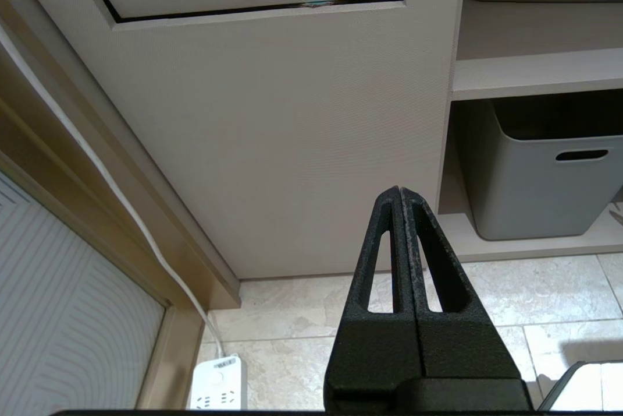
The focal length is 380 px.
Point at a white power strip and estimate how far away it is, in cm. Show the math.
Location: (218, 382)
Edge pixels: (192, 382), (245, 382)
Apparent span = 245 − 192 = 53 px
Physical span ≈ 9.9 cm
Distance = focal length × physical span / apparent span = 380 × 9.9 / 53 = 71.0 cm
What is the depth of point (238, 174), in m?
0.560
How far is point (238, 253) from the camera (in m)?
0.735
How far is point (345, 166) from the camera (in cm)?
55.8
